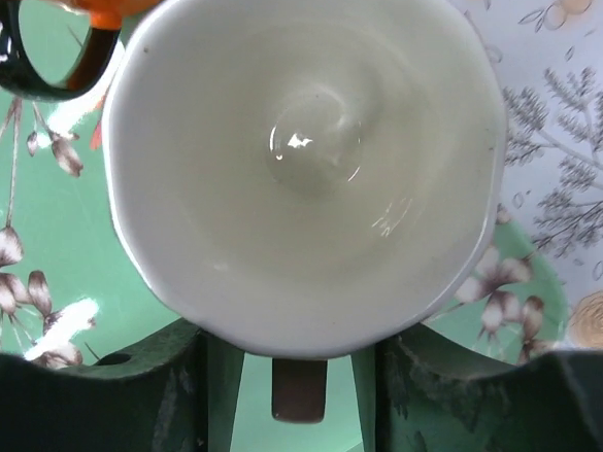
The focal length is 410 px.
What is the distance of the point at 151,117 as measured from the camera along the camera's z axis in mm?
82

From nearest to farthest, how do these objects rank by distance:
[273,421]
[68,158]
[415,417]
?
1. [415,417]
2. [68,158]
3. [273,421]

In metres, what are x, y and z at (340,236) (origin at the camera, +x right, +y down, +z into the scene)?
(0.009, 0.002, 0.095)

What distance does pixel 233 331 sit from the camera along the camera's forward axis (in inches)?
3.41

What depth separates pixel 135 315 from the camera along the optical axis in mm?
220

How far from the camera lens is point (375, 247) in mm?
92

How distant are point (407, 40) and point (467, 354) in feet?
0.207

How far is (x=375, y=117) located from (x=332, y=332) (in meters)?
0.049

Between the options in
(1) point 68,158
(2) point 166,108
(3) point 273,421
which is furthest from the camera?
(3) point 273,421

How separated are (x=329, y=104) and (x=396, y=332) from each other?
0.054 meters

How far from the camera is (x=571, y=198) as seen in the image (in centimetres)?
19.2

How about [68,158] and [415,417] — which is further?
[68,158]

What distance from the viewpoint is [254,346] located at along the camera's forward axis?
8.6cm

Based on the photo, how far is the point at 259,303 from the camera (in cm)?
8.9

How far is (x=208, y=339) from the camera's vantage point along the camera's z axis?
0.292 feet

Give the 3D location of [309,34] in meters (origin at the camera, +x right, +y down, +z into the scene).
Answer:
(0.002, -0.039, 0.084)

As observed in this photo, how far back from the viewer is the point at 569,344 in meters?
0.211

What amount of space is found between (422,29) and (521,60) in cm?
12.9

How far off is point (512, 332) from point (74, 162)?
23.9 centimetres

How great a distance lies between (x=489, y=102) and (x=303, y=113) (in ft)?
0.133

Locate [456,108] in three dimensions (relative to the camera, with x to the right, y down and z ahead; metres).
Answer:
(0.032, -0.024, 0.083)

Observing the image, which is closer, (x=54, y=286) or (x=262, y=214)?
(x=262, y=214)

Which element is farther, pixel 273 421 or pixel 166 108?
pixel 273 421
